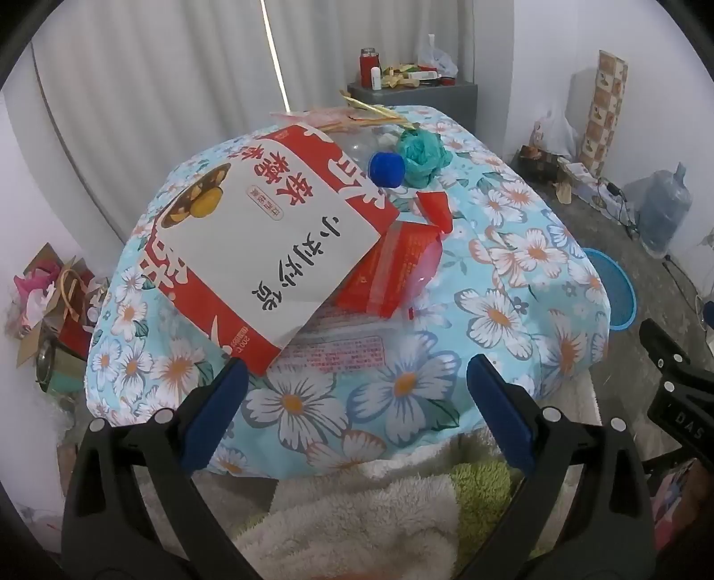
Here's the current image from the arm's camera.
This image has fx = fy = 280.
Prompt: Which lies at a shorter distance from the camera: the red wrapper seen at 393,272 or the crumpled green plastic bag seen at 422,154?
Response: Between the red wrapper seen at 393,272 and the crumpled green plastic bag seen at 422,154, the lens is nearest to the red wrapper.

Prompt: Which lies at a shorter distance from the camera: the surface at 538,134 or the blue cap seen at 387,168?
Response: Between the surface at 538,134 and the blue cap seen at 387,168, the lens is nearest to the blue cap seen at 387,168.

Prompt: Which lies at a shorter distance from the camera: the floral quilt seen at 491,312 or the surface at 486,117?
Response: Between the floral quilt seen at 491,312 and the surface at 486,117, the lens is nearest to the floral quilt seen at 491,312.

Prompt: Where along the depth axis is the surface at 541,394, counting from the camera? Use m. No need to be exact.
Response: From the viewpoint of this photo, the surface at 541,394 is 0.16 m away.

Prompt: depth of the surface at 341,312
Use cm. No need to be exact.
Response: From the viewpoint of this photo, the surface at 341,312 is 20 cm away.

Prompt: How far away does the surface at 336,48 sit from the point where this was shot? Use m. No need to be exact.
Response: From where the picture was taken, the surface at 336,48 is about 0.82 m away.

